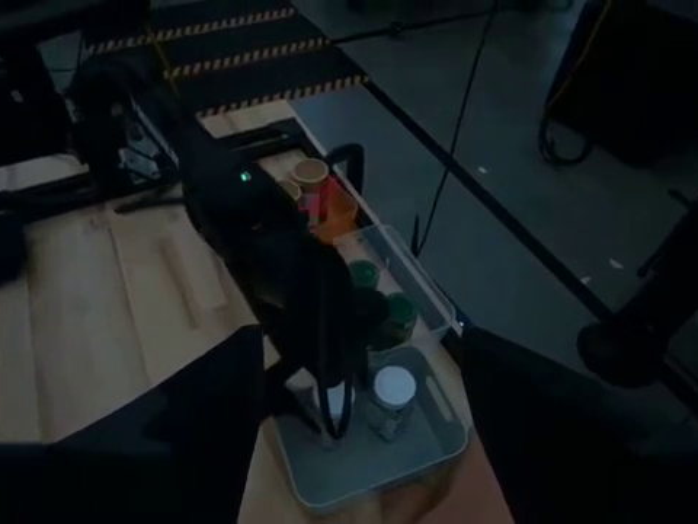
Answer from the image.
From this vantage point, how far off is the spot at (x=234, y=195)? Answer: 39.3 cm
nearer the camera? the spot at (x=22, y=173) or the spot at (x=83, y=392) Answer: the spot at (x=83, y=392)
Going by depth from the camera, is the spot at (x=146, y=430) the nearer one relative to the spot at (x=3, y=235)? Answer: yes
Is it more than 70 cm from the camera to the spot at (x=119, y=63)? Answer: no
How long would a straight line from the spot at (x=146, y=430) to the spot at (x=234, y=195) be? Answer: 34.9 cm
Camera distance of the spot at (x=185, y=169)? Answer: 40.7 cm
